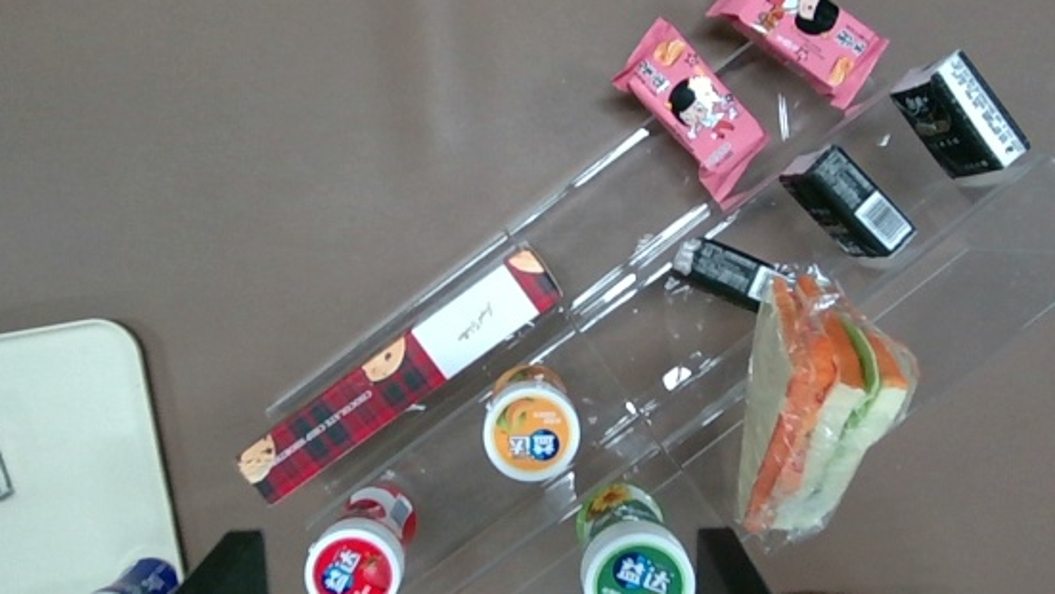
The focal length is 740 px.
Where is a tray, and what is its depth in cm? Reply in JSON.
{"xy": [29, 418], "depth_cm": 58.3}
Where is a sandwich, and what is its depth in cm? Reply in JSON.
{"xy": [814, 418], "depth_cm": 34.9}
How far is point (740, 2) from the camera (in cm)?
51.1
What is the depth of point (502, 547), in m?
0.591
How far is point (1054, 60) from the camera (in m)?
0.573
